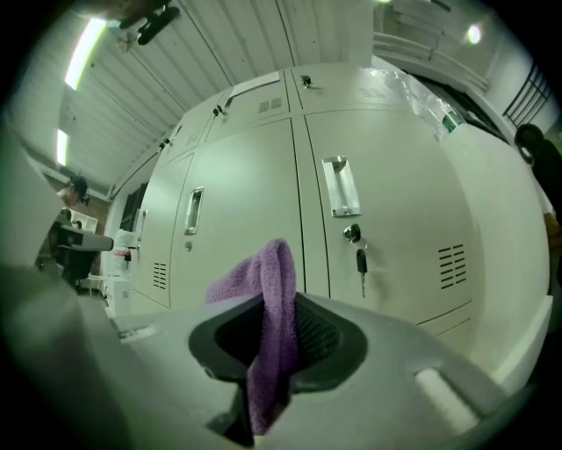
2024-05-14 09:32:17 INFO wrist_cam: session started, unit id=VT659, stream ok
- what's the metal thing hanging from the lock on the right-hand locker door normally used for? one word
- Unlocking
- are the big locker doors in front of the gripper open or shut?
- The big locker doors are shut.
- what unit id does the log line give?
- unit id VT659
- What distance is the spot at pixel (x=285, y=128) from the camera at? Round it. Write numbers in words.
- Ten inches.
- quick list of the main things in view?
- lockers, keys, door handles, purple cloth, gripper, ceiling lights, people
